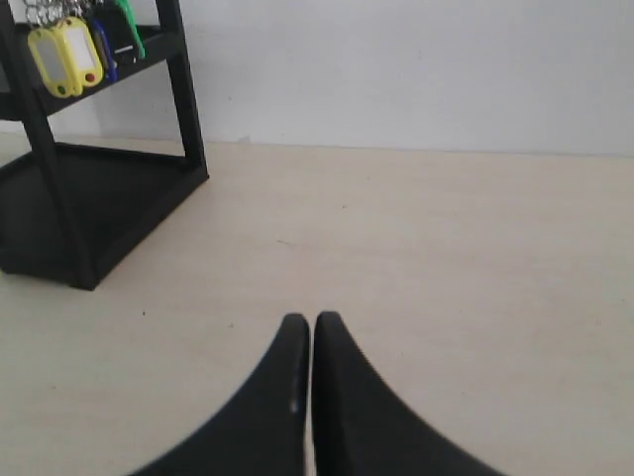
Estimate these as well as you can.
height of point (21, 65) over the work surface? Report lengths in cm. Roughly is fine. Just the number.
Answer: 20
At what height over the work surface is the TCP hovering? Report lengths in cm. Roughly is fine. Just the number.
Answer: 19
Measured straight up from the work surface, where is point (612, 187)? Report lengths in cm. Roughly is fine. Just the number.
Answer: 0
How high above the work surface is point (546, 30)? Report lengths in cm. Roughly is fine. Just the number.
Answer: 15
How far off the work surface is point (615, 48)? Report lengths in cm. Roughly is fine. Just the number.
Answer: 14
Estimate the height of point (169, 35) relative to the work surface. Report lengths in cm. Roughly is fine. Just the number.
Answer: 18
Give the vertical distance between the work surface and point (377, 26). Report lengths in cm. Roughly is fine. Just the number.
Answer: 16
